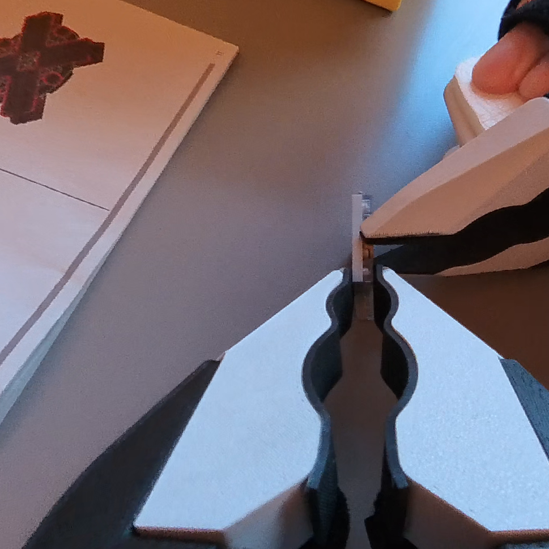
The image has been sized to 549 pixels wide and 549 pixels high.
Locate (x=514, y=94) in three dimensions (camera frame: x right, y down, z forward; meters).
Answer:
(0.080, -0.059, 0.142)

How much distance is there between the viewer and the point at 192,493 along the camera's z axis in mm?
70

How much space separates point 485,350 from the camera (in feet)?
0.29

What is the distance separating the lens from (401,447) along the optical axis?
0.07 meters

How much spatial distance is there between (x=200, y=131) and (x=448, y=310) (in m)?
0.12

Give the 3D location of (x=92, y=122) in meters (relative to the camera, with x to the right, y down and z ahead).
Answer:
(-0.065, -0.056, 0.198)

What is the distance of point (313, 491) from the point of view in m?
0.07

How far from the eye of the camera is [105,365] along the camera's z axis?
0.511ft

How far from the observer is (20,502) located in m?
0.14

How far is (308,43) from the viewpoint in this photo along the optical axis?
0.745 ft

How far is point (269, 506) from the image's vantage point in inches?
2.60

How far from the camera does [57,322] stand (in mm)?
159

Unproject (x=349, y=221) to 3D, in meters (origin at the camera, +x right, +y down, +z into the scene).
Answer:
(0.032, -0.020, 0.183)
